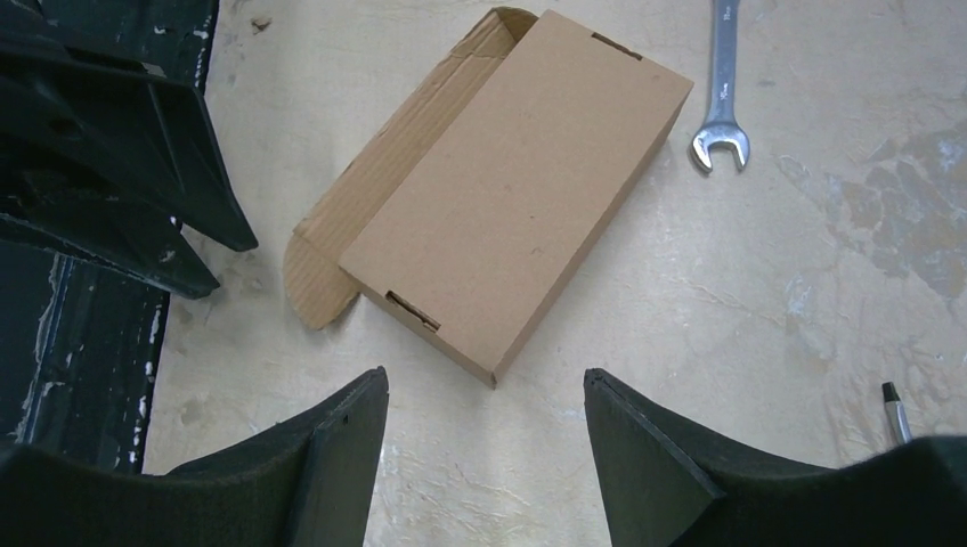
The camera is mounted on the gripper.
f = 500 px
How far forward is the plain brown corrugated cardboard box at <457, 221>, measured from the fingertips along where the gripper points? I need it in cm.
Around 9.9 cm forward.

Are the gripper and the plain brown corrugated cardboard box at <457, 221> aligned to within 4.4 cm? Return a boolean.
true

